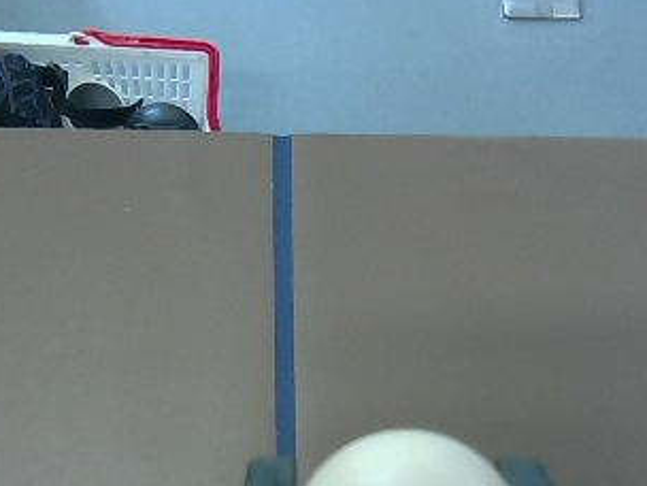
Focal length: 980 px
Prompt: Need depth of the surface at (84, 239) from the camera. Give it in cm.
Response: 49.0

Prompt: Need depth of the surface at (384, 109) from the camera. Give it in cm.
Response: 132.1

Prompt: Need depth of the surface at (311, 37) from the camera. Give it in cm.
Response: 134.8

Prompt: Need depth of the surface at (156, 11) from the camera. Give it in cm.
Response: 134.8

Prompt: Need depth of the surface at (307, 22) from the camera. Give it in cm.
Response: 135.5

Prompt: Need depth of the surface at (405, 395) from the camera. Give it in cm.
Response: 47.8

